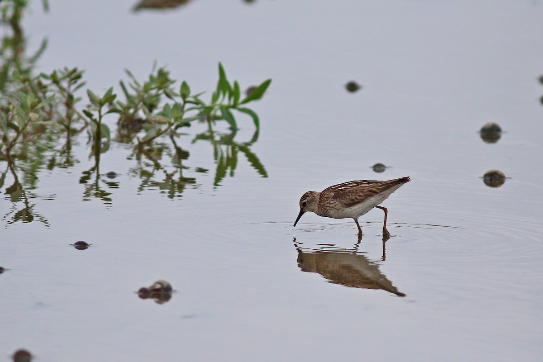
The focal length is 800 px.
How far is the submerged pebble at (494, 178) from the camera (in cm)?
1051.6
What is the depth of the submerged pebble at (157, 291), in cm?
653.9
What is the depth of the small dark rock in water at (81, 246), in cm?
775.4
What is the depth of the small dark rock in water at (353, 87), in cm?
1573.4
